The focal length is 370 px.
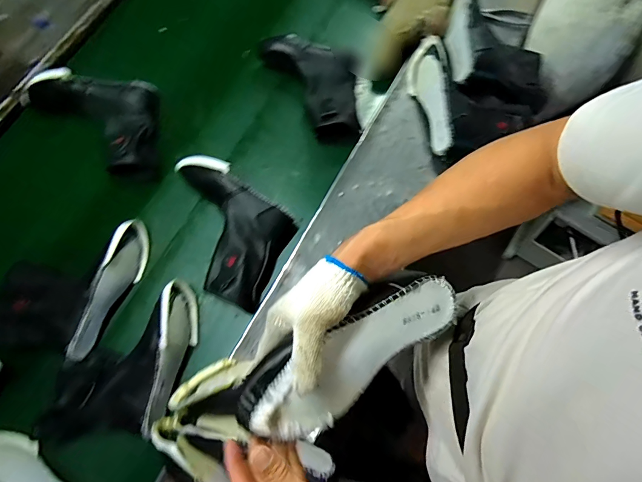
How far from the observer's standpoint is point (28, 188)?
83.2 centimetres

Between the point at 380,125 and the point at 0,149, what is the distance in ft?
2.843

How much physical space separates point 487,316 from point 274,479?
10.18 inches

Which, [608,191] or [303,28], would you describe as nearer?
[608,191]

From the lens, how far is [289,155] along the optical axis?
934 mm

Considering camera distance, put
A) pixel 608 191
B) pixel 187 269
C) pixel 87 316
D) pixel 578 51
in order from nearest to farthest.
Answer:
pixel 608 191
pixel 87 316
pixel 187 269
pixel 578 51

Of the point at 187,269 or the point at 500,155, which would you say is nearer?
the point at 500,155

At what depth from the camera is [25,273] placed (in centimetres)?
78.5

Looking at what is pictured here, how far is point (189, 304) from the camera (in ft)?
2.621

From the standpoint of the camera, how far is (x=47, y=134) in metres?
0.852

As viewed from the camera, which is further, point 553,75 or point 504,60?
point 553,75

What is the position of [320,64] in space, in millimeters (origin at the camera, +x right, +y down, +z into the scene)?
(-1, -429, 900)

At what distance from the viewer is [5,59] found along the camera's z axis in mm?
904

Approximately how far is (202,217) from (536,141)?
734mm

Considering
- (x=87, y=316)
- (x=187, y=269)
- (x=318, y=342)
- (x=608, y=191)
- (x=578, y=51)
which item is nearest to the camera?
(x=608, y=191)

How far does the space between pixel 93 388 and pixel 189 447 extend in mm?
255

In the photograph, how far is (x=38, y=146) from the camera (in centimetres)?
84.9

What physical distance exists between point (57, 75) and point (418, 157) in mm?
842

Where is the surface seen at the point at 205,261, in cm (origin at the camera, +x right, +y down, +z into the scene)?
(-26.9, 4.9, 86.4)

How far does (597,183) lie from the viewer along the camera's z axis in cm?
24.5

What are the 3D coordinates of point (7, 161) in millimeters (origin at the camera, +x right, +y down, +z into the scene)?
(-702, -177, 829)

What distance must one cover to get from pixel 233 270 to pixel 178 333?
16.7 cm

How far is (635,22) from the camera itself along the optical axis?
0.950 metres
